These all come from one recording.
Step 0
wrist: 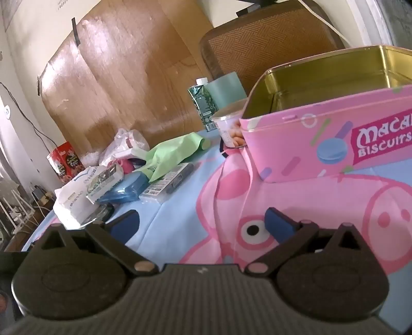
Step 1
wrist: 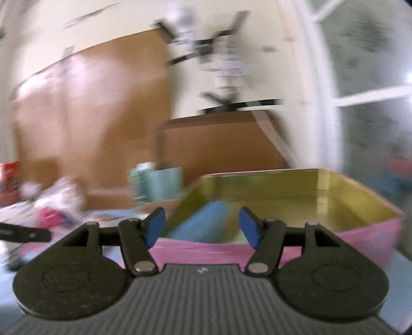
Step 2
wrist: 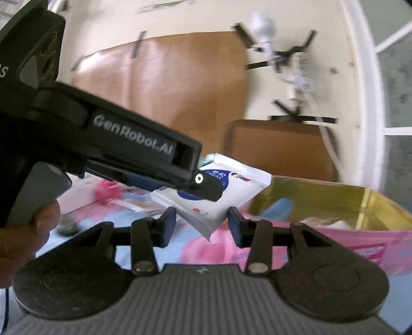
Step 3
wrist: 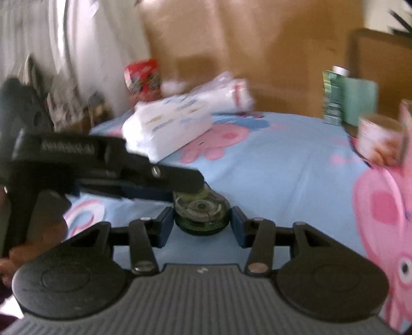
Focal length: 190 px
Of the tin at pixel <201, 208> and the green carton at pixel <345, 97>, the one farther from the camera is the green carton.
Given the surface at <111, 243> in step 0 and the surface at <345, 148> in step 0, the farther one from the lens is the surface at <345, 148> in step 0.
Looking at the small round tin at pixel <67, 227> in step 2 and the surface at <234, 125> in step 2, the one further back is the surface at <234, 125> in step 2.
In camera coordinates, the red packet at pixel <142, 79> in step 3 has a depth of 54.8 cm.
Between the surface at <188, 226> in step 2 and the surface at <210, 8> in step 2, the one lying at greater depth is the surface at <210, 8> in step 2.
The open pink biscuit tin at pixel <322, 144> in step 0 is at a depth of 13.9 cm.
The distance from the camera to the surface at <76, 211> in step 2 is 35.1 cm.
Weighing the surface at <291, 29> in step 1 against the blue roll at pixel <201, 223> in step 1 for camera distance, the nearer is the blue roll at pixel <201, 223> in step 1.
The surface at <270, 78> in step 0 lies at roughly 37.4 cm from the camera.
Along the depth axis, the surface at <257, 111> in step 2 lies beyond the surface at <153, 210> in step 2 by 18.0 cm.
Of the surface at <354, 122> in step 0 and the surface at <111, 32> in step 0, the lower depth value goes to the surface at <354, 122> in step 0.
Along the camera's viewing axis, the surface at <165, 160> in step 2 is 8.7 cm out.
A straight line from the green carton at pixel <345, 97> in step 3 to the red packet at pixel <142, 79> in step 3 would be 56.4 cm long.
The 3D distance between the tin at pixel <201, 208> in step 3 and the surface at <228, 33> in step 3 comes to 54.5 cm.
